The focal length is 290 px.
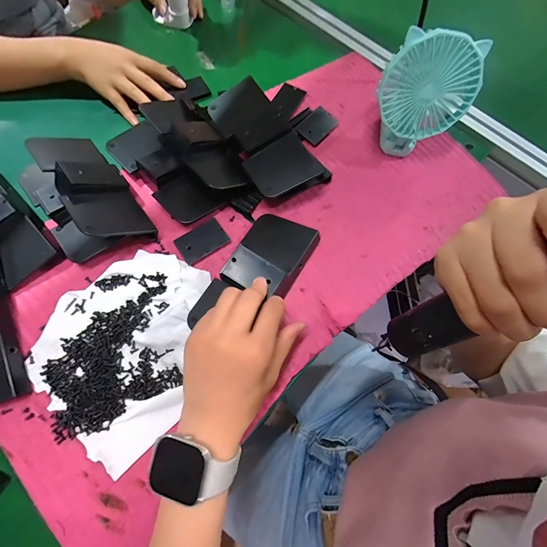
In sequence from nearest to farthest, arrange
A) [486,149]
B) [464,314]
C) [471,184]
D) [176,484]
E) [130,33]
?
[464,314] → [176,484] → [471,184] → [486,149] → [130,33]

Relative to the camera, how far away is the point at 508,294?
0.505ft

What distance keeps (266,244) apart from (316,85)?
0.910 ft

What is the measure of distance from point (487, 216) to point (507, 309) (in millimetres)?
54

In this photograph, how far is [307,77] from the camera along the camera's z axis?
430 millimetres

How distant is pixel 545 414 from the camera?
22.1 cm

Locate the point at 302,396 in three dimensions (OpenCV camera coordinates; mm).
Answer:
(51, 216, 514)

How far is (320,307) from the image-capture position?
316 millimetres

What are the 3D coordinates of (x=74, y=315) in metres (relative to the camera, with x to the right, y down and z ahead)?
(-0.205, 0.043, 0.302)

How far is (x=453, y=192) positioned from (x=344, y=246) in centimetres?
16.3

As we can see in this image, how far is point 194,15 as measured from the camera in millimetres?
466

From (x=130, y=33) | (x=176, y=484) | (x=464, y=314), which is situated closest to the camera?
(x=464, y=314)

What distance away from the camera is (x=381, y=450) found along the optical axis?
11.86 inches

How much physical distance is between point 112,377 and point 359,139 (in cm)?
41.7

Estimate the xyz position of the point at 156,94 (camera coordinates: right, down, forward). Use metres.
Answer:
(-0.158, -0.241, 0.394)

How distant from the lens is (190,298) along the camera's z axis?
12.33 inches

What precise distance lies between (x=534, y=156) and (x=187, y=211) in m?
0.476

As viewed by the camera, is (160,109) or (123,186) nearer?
(123,186)

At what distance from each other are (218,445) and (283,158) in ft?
0.956

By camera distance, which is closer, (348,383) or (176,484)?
(176,484)

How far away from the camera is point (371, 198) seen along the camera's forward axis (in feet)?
1.203

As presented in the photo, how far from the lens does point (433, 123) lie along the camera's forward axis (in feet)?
1.121
